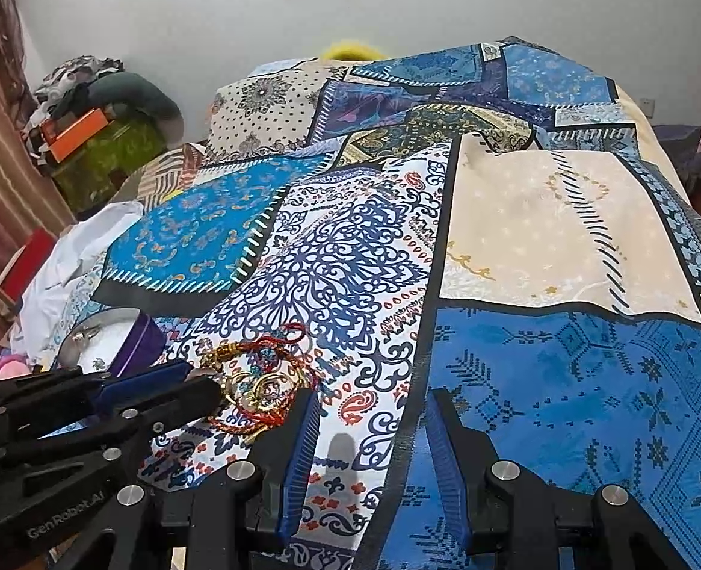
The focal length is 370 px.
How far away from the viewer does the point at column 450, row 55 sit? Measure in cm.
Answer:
Around 67.1 cm.
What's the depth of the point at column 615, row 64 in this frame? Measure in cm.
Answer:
Around 98.9 cm.
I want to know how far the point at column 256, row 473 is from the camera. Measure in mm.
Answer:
Around 74 mm.
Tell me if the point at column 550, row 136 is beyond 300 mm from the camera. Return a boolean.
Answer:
True
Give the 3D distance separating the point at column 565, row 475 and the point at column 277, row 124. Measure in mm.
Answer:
Around 623 mm.
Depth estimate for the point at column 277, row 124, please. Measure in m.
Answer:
Around 0.583 m.
